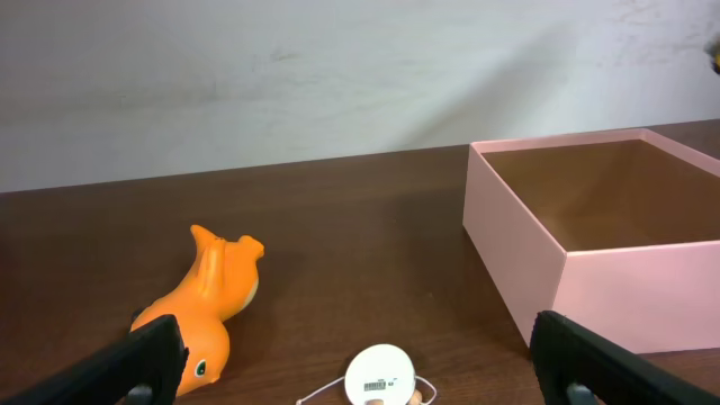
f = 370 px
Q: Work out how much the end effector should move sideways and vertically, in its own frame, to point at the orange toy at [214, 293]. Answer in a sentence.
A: To line the gripper up with the orange toy at [214, 293] in its own frame, it should move 11.2 centimeters to the left and 11.2 centimeters down.
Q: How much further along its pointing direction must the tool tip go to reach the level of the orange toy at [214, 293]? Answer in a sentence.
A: The axial distance from the jaws to the orange toy at [214, 293] is 14.8 centimeters.
